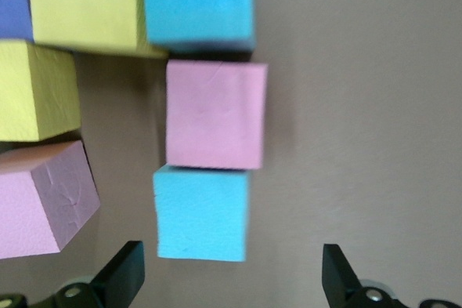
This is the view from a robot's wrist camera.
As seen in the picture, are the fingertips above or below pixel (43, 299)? above
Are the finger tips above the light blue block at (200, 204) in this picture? no
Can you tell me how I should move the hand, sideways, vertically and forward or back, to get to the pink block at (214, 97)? 0.5in to the left / 3.5in up / 0.9in forward
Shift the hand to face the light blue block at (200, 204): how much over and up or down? 0.8in to the left / 0.9in up
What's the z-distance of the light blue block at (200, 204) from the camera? 7.3in
